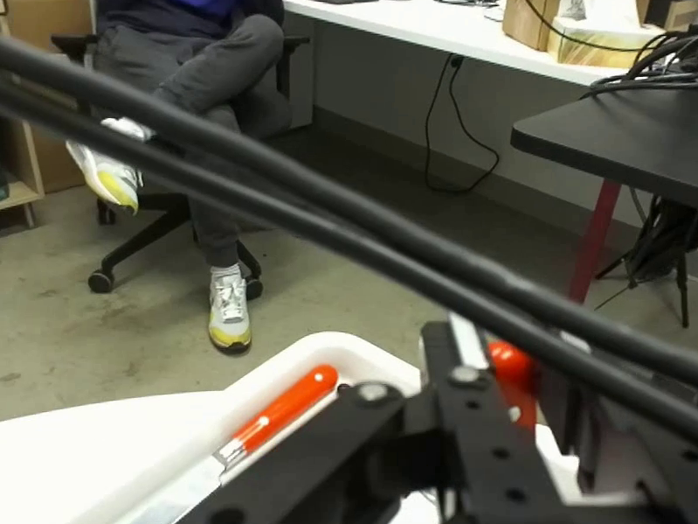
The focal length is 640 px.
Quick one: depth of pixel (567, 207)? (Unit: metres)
2.40 m
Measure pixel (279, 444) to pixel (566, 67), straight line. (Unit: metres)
1.44 m
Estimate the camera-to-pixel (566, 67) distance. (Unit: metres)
1.39 m
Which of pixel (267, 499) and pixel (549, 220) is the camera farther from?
pixel (549, 220)
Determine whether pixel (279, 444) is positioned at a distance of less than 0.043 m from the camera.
no
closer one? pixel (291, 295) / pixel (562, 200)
pixel (291, 295)
